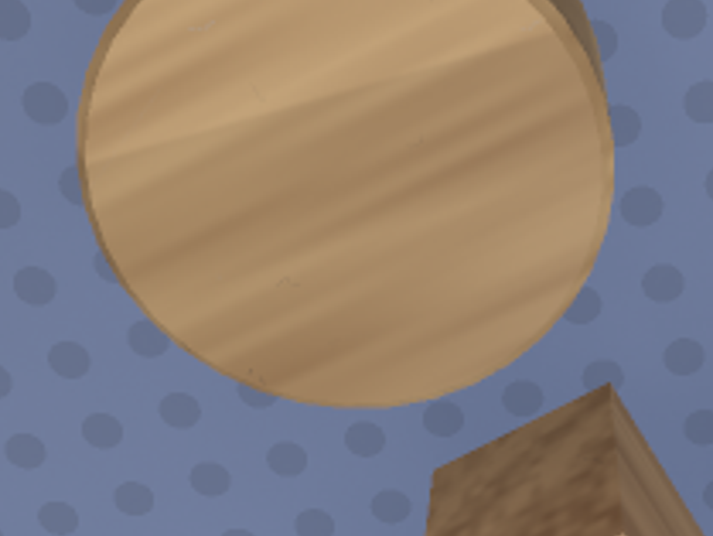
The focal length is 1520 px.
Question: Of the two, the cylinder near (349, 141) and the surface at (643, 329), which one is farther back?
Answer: The surface at (643, 329)

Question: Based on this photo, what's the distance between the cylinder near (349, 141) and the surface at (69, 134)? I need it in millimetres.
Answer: About 45 mm

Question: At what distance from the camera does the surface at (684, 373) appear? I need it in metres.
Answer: About 0.191 m

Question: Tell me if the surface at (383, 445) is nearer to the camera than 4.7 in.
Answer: No

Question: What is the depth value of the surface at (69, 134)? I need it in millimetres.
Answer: About 187 mm

